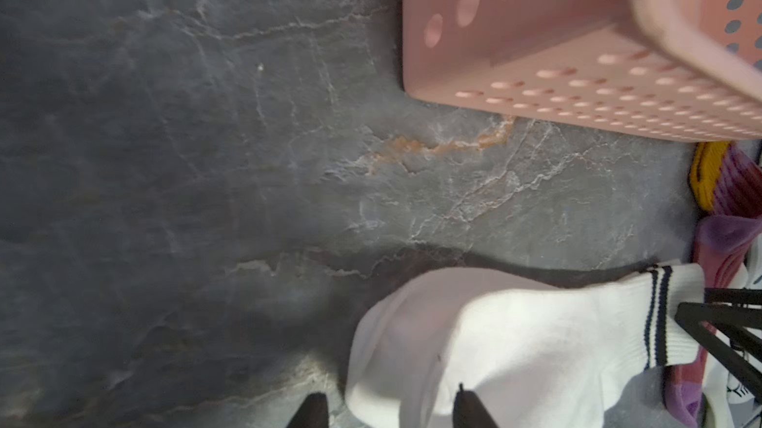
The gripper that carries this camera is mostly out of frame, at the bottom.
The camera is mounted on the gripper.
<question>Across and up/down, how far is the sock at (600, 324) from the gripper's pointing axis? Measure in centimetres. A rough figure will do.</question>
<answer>It's 12 cm to the right and 4 cm down.</answer>
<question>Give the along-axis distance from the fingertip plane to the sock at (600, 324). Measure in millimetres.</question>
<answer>81 mm ahead.</answer>
